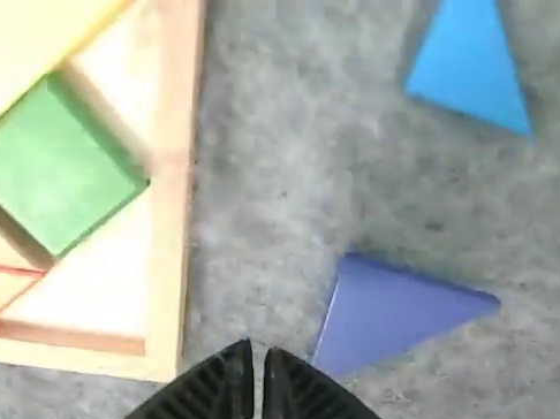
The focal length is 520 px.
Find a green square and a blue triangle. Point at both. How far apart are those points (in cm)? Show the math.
Green square: pixel (50, 164), depth ~ 13.6 cm
Blue triangle: pixel (464, 66), depth ~ 12.5 cm
Offset across the image ~ 10.5 cm
Depth offset = 13.6 - 12.5 = 1.1 cm
Distance = sqrt(offset across the image**2 + depth offset**2) = sqrt(10.5**2 + 1.1**2) = 10.6 cm
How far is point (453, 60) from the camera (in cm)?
12.5
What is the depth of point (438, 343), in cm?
16.8
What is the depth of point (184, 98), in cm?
13.0
